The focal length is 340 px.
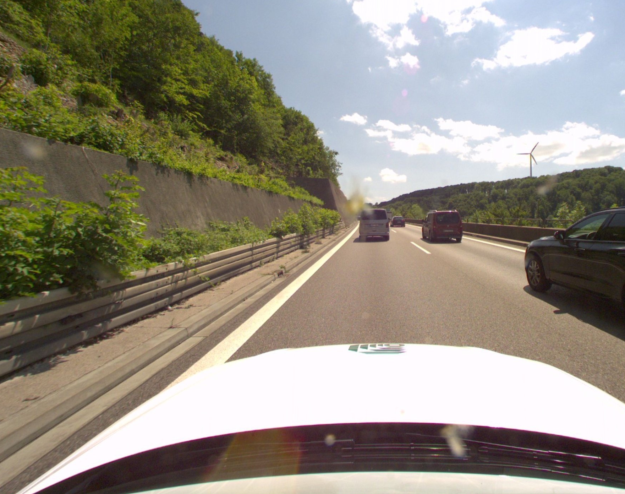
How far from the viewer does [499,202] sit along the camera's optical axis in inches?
1179

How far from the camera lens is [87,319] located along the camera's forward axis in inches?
171

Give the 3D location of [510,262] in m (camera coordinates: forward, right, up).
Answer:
(10.18, 6.32, -0.52)

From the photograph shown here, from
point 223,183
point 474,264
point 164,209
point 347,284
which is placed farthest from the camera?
point 223,183

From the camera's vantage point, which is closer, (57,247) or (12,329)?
(12,329)

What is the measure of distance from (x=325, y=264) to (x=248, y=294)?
4.45 meters

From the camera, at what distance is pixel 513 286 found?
6764mm

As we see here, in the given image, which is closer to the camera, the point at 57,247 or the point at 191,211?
the point at 57,247

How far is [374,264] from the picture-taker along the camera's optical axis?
10.7 meters

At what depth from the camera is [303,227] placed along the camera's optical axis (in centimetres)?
1551

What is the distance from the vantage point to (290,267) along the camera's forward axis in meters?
10.4

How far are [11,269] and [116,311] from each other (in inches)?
50.2

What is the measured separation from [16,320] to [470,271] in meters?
8.52

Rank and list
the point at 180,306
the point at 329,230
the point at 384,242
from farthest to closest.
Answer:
the point at 329,230, the point at 384,242, the point at 180,306

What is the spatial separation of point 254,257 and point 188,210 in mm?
2427

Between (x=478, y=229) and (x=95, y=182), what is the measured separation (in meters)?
22.5

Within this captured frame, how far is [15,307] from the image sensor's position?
363 cm

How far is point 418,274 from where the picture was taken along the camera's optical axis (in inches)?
339

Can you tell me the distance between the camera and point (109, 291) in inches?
186

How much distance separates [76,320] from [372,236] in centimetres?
1672

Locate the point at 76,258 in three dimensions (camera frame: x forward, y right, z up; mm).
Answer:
(4227, -2465, -96)

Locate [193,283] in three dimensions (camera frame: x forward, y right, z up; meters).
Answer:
(6.68, -2.03, -0.62)

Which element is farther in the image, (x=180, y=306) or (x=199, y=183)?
(x=199, y=183)
